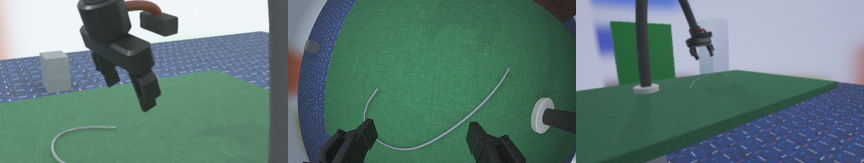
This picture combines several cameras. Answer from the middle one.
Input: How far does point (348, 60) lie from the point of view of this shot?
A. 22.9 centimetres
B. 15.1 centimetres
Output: A
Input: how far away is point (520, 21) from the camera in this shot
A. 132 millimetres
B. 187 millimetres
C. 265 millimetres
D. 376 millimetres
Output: B
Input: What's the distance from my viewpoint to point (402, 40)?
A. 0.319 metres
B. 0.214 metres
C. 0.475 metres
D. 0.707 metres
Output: B
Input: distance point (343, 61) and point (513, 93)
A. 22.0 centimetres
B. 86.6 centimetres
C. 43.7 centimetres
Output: C
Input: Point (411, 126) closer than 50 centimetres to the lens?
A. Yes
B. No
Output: A
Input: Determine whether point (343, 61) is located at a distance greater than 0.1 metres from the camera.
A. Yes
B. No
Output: A
